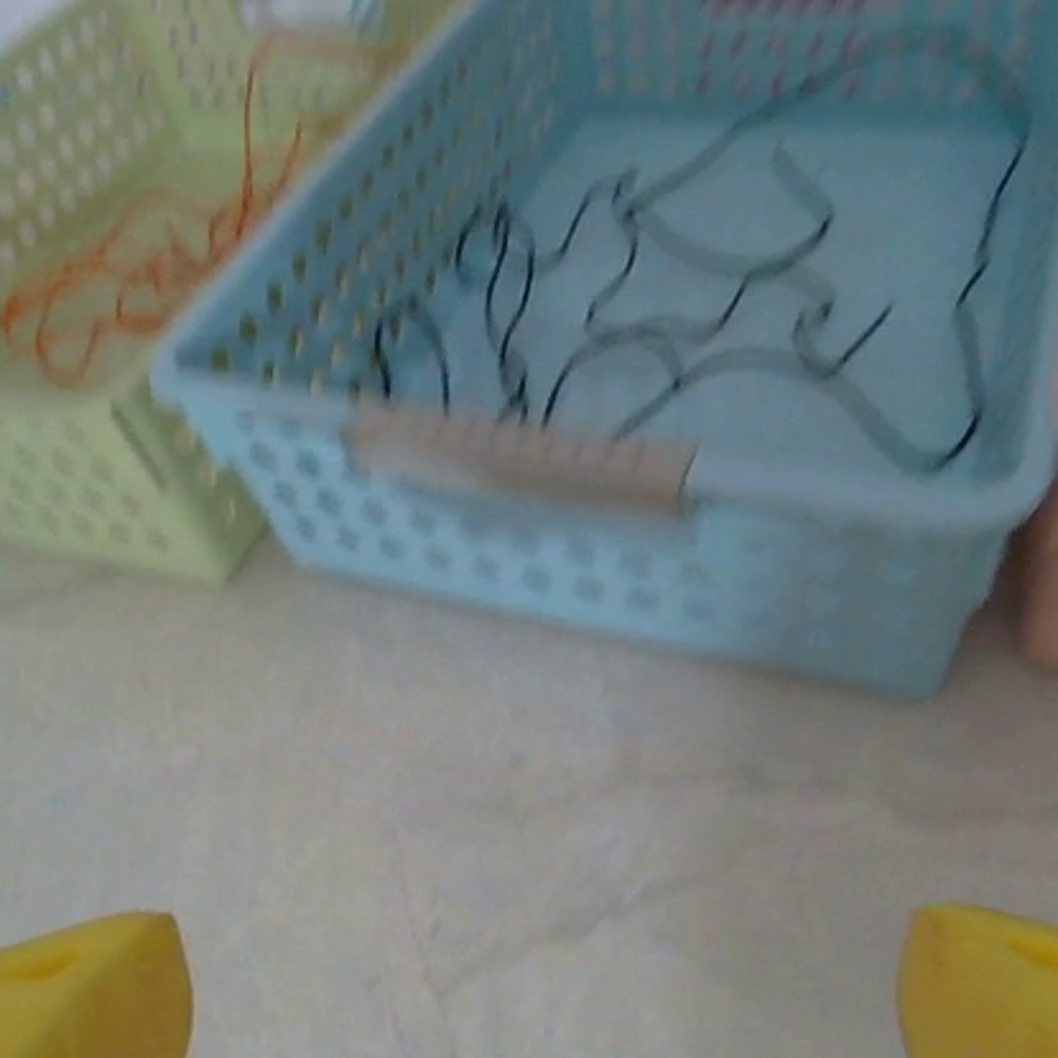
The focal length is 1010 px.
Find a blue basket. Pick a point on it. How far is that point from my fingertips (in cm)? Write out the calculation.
Where the fingertips would meet: pixel (542, 962), depth ≈ 9.3 cm
Blue basket: pixel (743, 569), depth ≈ 22.4 cm
Ahead = object depth - fingertip depth = 22.4 - 9.3 = 13.1 cm
Right of the fingertips ≈ 4.7 cm
Down from the fingertips ≈ -3.8 cm
Straight-line distance = √(ahead² + right² + down²) = √(13.1² + 4.7² + (-3.8)²) = 14.4 cm
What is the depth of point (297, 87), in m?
0.479
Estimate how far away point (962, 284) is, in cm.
33.7
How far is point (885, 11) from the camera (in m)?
0.375
